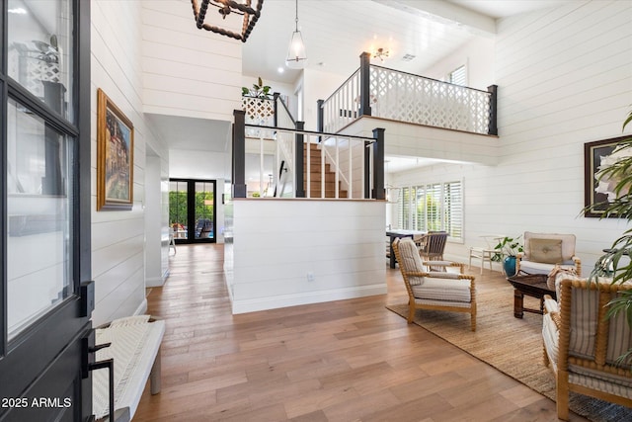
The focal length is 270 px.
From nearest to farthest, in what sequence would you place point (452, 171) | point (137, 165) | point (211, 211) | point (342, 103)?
point (137, 165) → point (342, 103) → point (452, 171) → point (211, 211)

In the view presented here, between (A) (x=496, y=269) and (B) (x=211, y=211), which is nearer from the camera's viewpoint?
(A) (x=496, y=269)

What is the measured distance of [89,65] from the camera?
3.12ft

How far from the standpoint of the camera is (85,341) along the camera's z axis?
0.87 meters

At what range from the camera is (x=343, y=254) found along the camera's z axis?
3924 mm

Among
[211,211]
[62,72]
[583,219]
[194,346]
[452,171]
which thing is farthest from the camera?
[211,211]

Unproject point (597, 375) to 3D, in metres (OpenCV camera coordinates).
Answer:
(1.71, 0.99, 1.66)

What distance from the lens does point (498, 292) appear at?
14.0 ft

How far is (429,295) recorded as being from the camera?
3.09 meters

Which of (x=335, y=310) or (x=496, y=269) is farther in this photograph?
(x=496, y=269)

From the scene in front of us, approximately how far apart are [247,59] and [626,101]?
7487 mm

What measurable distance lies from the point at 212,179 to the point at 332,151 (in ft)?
21.5

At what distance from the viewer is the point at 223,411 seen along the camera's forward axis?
1.76 metres

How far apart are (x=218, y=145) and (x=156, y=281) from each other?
100 inches

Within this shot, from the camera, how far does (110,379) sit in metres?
0.83

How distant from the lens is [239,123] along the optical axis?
3273mm

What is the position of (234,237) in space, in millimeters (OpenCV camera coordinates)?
(-1001, 327, 3365)

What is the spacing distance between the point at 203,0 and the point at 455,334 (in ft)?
11.3

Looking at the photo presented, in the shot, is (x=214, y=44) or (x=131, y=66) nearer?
(x=131, y=66)

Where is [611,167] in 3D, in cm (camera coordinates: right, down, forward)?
(157, -23, 146)

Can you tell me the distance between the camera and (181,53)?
328cm

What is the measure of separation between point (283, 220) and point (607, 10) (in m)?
5.71

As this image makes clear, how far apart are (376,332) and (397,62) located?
695 centimetres
